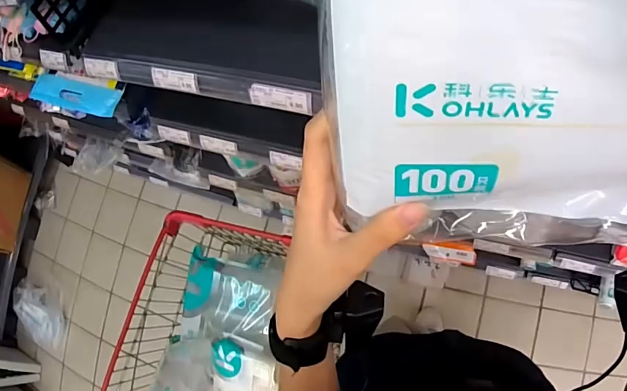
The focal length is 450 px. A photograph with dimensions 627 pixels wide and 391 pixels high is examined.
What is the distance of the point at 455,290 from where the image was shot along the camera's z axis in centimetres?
144.5

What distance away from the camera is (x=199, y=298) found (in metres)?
0.924

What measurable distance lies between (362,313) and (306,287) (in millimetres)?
69

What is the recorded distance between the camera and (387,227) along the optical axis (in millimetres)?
247

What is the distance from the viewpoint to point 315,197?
0.272 meters

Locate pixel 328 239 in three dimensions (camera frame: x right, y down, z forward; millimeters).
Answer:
(9, 27, 278)

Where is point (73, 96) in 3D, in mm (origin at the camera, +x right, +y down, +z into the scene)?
(-589, -218, 945)

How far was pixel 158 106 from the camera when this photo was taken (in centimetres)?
95.9

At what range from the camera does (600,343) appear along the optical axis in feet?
4.203

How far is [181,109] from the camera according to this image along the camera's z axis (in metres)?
0.946

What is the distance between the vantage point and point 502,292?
1429 mm

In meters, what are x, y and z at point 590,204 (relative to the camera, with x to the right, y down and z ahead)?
(0.157, 0.006, 0.223)

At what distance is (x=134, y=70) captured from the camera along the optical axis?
28.09 inches
